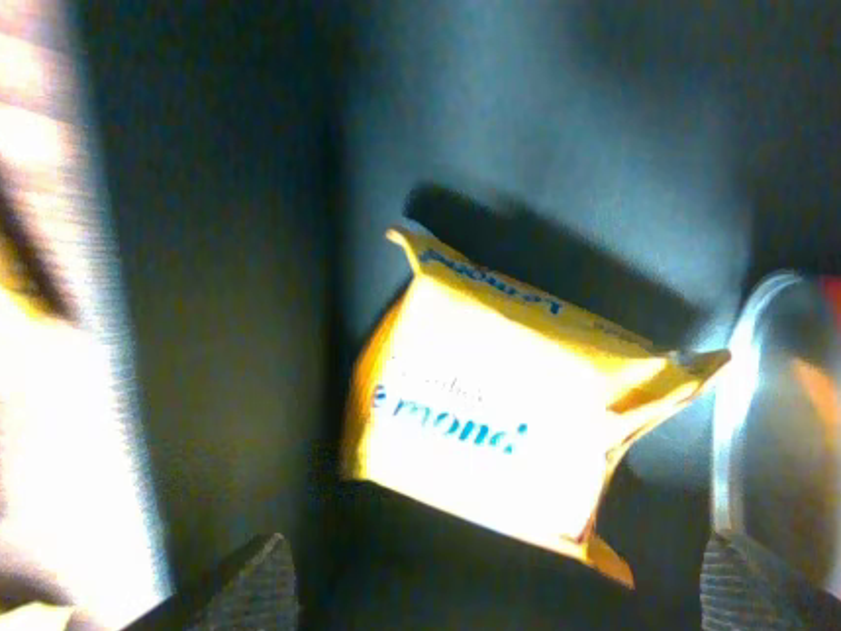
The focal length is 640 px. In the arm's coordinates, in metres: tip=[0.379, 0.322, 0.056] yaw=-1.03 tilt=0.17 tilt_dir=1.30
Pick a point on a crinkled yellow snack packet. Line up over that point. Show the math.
Crinkled yellow snack packet: at (510, 390)
Where the gripper would land: (509, 476)
Gap right in the image ≈ 0.000 m
Gap up in the image ≈ 0.017 m
Image right, in the arm's axes = (cos(yaw), sin(yaw)) = (cos(-1.03), sin(-1.03)) = (0.515, -0.857)
Image up, in the arm's axes = (-sin(yaw), cos(yaw)) = (0.857, 0.515)
Move = gap right · image right + gap up · image up = 0.000 · (0.515, -0.857) + 0.017 · (0.857, 0.515) = (0.015, 0.009) m
Goal = tip + move = (0.379, 0.322) + (0.015, 0.009) = (0.394, 0.331) m
Length of the move = √(0.015² + 0.009²) = 0.017 m
Lined up already (within 0.02 m)? 0.017 < 0.02, so yes
